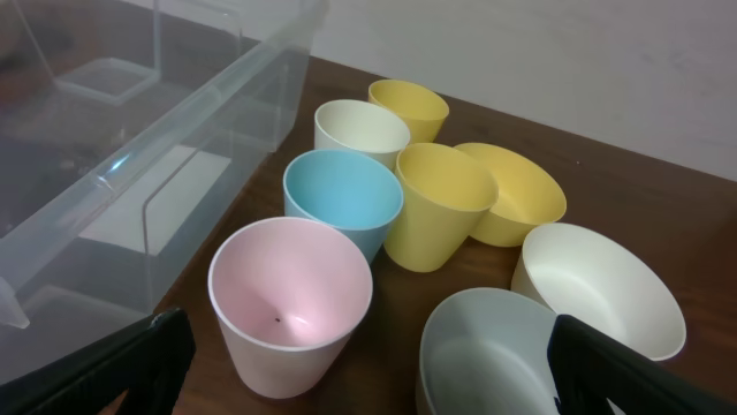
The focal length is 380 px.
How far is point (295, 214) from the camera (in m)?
0.215
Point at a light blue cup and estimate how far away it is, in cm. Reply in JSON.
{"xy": [343, 198], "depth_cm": 27.8}
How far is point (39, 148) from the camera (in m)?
0.307
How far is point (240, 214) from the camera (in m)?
0.308
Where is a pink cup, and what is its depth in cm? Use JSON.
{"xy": [291, 301], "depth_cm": 24.1}
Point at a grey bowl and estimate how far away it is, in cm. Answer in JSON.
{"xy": [495, 353], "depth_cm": 26.0}
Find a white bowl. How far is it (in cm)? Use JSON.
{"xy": [593, 287], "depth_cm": 32.8}
